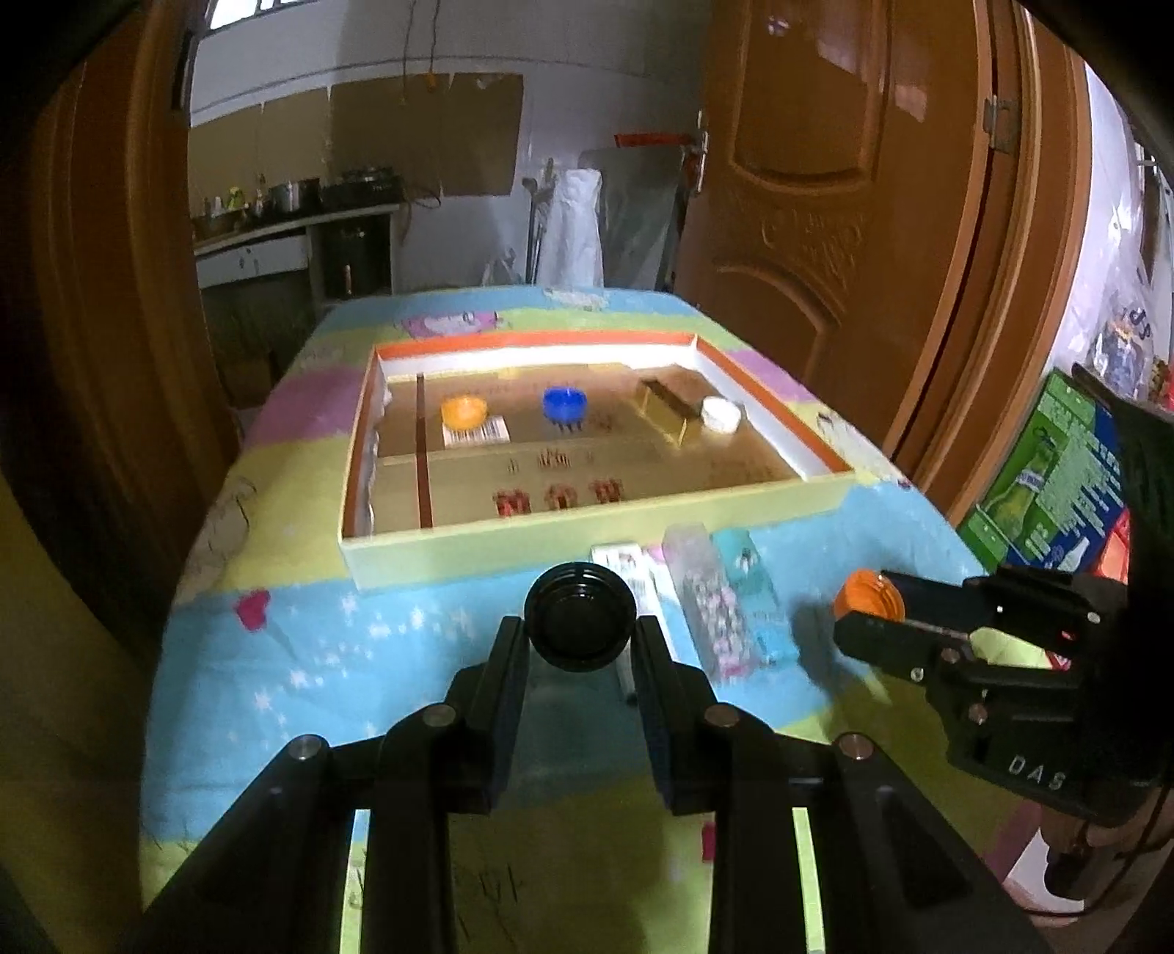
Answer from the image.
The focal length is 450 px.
(1) From the camera's view, the space between the small orange cap @ column 866, row 591 and the black bottle cap @ column 580, row 610 lies on which side of the small orange cap @ column 866, row 591, left or right?
Solution: left
(2) To widen the gap between the black bottle cap @ column 580, row 610 and the small orange cap @ column 866, row 591 by nudging only the small orange cap @ column 866, row 591, which side of the small orange cap @ column 866, row 591 do you touch, right or left, in the camera's view?
Solution: left
